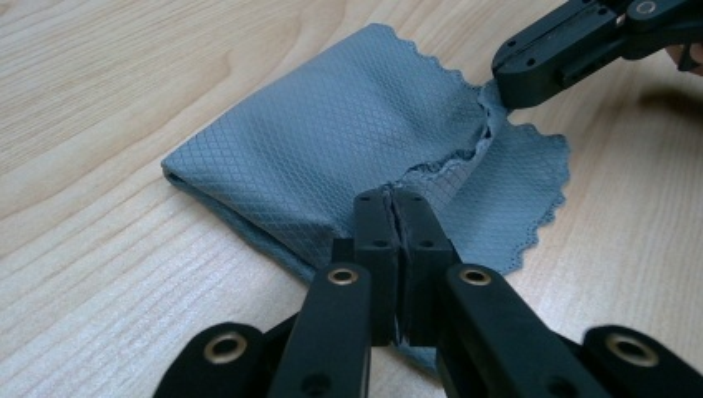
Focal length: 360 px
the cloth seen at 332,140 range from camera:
132mm
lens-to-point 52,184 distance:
126mm
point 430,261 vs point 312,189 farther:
Point 312,189
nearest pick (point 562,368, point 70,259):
Point 562,368
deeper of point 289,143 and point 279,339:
Point 289,143
